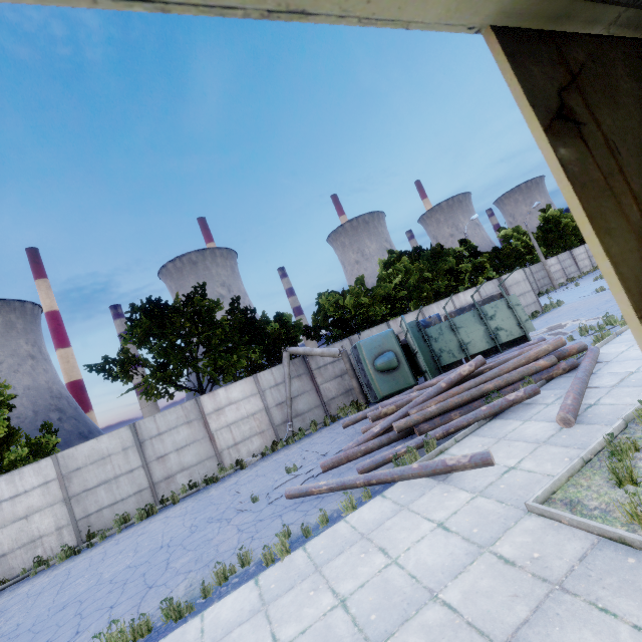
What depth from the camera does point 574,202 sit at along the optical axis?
2.12 ft

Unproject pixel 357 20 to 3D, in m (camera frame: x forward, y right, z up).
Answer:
(0.56, 0.06, 0.52)

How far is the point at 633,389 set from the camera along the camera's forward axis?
24.3ft

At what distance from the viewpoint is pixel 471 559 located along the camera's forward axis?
14.8 feet

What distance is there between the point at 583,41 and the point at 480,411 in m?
9.36

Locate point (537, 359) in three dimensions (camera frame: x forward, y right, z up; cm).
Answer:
(1026, 691, -123)

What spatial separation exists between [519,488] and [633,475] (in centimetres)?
160

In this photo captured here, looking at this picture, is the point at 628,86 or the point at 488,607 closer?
the point at 628,86

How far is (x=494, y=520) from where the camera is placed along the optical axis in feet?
16.7

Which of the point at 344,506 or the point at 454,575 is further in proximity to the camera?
the point at 344,506

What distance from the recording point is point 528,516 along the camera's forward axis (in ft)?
16.0

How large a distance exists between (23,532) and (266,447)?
957cm

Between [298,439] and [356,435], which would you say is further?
[298,439]

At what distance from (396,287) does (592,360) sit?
1463 centimetres

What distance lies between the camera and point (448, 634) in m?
3.62

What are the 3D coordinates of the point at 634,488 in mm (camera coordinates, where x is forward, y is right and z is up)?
(4605, 4498, -2396)

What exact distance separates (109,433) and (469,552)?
48.5 feet

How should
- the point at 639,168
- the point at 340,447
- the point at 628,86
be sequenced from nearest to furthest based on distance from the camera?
1. the point at 639,168
2. the point at 628,86
3. the point at 340,447

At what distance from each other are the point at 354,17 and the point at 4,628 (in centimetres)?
1403

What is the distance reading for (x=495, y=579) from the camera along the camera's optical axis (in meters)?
4.07

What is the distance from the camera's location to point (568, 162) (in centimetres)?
66

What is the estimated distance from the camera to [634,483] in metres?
4.61

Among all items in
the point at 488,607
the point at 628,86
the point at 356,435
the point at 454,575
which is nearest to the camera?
the point at 628,86
